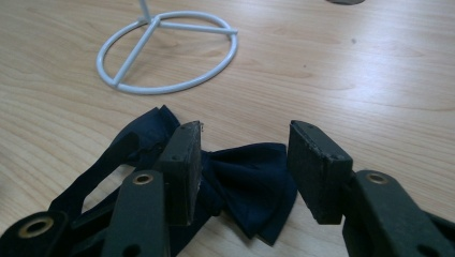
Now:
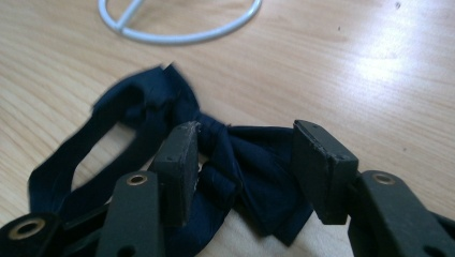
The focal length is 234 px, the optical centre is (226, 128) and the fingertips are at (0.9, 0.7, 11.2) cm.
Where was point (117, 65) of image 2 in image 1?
[114, 117]
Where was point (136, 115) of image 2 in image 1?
[133, 157]
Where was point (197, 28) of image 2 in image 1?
[183, 76]
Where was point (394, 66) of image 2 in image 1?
[355, 96]
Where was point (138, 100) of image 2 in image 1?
[134, 146]
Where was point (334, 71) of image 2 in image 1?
[302, 104]
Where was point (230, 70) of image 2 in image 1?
[212, 111]
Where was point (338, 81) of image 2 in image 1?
[306, 113]
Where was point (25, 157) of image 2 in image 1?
[37, 207]
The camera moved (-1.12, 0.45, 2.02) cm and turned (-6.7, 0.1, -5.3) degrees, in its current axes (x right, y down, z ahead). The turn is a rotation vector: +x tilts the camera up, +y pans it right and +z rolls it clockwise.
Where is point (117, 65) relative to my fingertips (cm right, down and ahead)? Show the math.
Same point in image 1: (114, 117)
Lens distortion: small
Corrected for the turn = (114, 117) rotated by (6.7, -0.1, 5.3) degrees = (115, 79)
Disparity in y = 79 - 65 = 14 px
Pixels from centre = 79 - 128 = -49 px
Depth = (focal length * move down - pixels from centre * move ahead) / disparity = (234 * 0.45 - (-49) * 2.02) / 14 = (105.3 - (-98.98)) / 14 = 204.28 / 14 = 14.6 cm
Right of the camera = (x - centre x) * depth / focal length = (117 - 226) * 14.6 / 234 = -6.8 cm
Down from the camera = (y - centre y) * depth / focal length = (65 - 128) * 14.6 / 234 = -3.9 cm
Offset = (right, down, depth) - fingertips = (-6.8, -3.9, 14.6) - (0.9, 0.7, 11.2) = (-7.7, -4.6, 3.4) cm
Is that point where the fingertips would close? no
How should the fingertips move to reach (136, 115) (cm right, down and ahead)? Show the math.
Same point in image 1: (133, 157)
Lens distortion: small
Corrected for the turn = (133, 157) rotated by (6.7, -0.1, 5.3) degrees = (132, 121)
Disparity in y = 121 - 115 = 6 px, too small to triangulate
Depth: about 11.3 cm
Right of the camera = (x - centre x) * depth / focal length = (136 - 226) * 11.3 / 234 = -4.3 cm
Down from the camera = (y - centre y) * depth / focal length = (115 - 128) * 11.3 / 234 = -0.6 cm
Offset = (right, down, depth) - fingertips = (-4.3, -0.6, 11.3) - (0.9, 0.7, 11.2) = (-5.2, -1.3, 0.1) cm
Is that point where the fingertips would close? no
